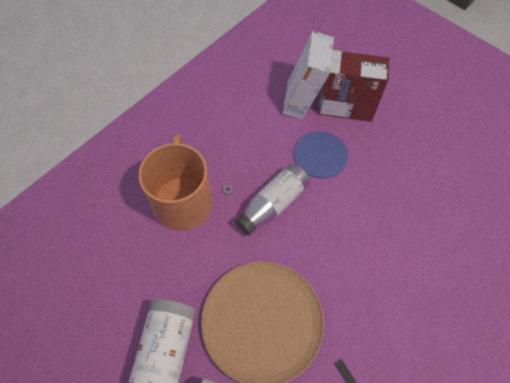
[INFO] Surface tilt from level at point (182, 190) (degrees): 0
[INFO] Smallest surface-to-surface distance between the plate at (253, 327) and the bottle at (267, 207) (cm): 3.9
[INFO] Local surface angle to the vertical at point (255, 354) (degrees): 90
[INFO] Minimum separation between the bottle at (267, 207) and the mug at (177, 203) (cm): 4.4
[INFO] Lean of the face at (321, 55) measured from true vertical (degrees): 77
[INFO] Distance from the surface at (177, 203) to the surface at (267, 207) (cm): 13.0
